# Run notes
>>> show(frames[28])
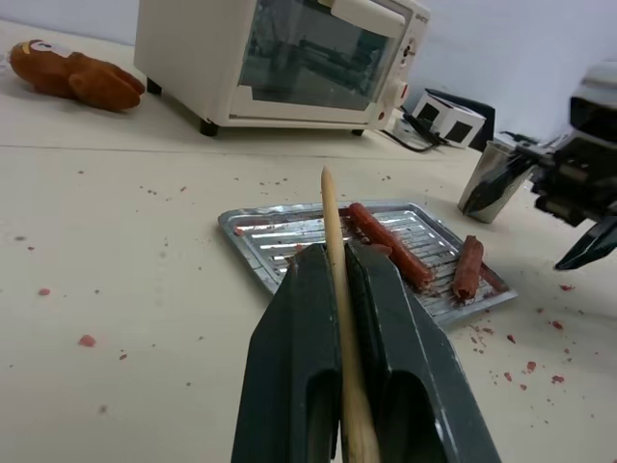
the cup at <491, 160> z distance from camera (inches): 17
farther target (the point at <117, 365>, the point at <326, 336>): point at <117, 365>
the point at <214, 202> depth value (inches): 12
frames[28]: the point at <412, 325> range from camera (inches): 3
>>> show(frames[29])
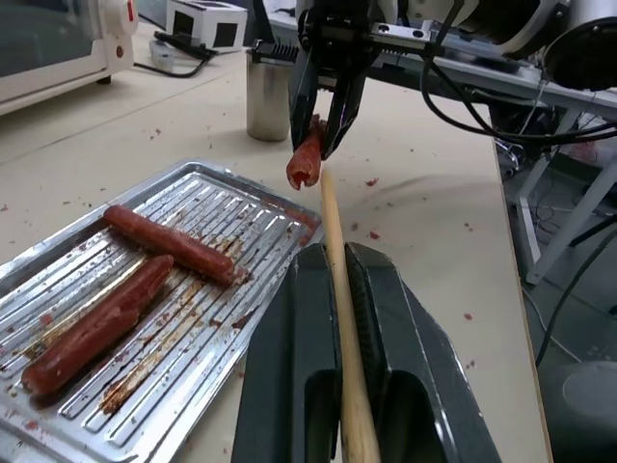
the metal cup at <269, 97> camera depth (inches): 16
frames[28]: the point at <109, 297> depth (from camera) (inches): 7
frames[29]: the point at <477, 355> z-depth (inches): 9
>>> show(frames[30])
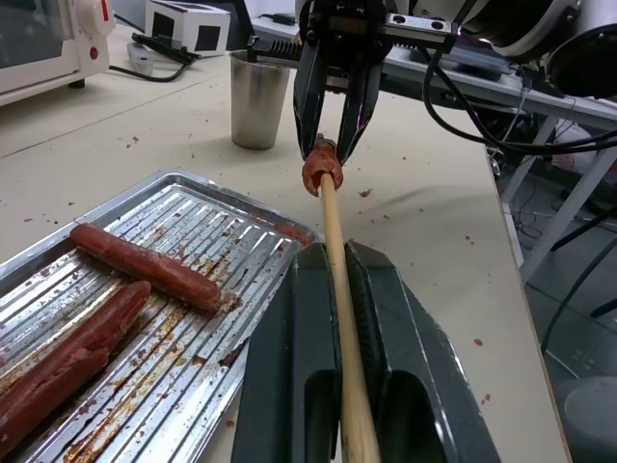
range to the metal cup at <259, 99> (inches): 14
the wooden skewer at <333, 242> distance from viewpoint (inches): 4
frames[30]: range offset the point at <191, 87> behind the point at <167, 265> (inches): 12
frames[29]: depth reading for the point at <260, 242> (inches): 11
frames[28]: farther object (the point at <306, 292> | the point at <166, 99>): point at <166, 99>
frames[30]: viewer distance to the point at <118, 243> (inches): 8
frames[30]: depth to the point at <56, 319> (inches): 7
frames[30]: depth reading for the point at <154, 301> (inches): 8
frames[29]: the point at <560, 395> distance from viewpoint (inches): 15
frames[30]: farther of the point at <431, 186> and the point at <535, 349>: point at <431, 186>
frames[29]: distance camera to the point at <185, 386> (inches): 7
